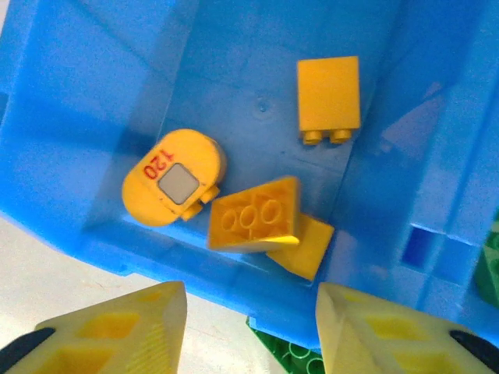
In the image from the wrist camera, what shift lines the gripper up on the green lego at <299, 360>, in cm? right by 2.9 cm, then down by 10.3 cm
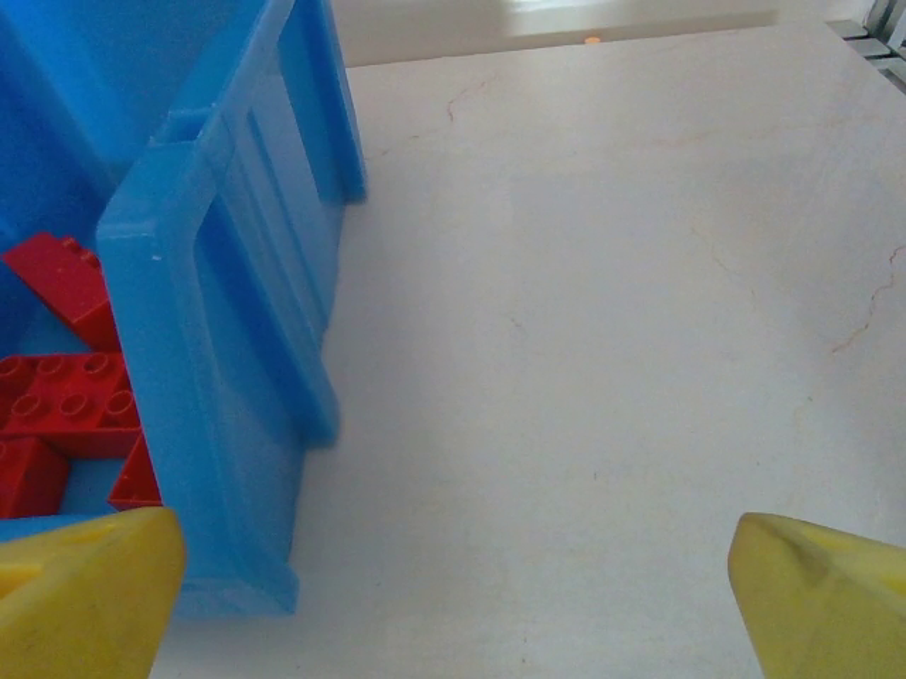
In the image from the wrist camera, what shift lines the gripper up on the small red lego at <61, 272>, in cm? left by 14.9 cm, then up by 0.1 cm
